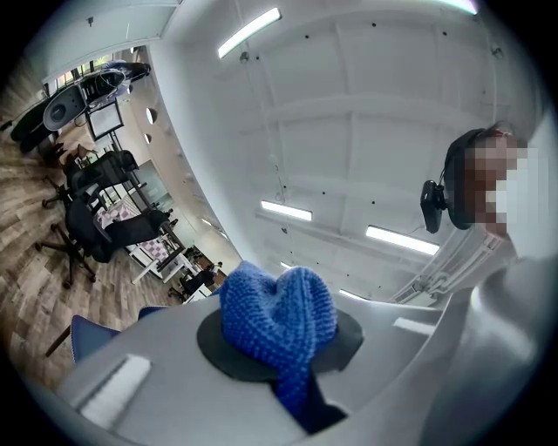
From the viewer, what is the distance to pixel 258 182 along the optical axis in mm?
3837

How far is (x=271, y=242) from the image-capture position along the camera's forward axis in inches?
205.59

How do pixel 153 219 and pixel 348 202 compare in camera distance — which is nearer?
pixel 153 219

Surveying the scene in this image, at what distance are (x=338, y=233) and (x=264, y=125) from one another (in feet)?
10.573

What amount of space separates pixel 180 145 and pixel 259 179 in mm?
2197

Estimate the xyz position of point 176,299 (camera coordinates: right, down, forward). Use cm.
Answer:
(-223.8, 182.4, 231.4)

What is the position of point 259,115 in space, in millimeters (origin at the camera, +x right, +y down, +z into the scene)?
(-341, -2379, 2510)

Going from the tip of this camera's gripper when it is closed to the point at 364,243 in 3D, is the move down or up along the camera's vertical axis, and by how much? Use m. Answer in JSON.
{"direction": "down", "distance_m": 0.526}

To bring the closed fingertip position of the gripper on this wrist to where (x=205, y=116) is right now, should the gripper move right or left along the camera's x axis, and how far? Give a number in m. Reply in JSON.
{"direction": "left", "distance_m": 1.594}

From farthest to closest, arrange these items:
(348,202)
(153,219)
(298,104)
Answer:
(348,202) → (298,104) → (153,219)

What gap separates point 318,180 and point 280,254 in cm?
357.9

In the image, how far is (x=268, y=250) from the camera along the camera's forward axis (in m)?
5.754

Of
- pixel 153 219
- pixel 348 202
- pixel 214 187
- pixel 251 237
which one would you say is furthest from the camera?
pixel 251 237

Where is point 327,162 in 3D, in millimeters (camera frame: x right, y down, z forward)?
(1064, -1157, 2410)

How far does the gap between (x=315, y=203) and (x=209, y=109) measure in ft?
11.236

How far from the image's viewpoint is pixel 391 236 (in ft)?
5.129

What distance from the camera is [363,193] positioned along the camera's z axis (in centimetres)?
230.1

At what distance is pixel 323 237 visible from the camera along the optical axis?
3348mm

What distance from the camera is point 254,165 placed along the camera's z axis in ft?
11.608

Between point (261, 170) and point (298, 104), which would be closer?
point (298, 104)

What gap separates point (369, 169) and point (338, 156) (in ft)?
2.026

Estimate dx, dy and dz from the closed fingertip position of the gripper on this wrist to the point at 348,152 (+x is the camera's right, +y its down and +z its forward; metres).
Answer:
(1.343, -1.298, 1.950)

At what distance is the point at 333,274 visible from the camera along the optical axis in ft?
13.377

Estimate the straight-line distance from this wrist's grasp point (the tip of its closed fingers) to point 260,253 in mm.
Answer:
5563

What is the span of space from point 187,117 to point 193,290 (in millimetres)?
3917

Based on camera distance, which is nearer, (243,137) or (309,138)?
(309,138)

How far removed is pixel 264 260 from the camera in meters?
5.862
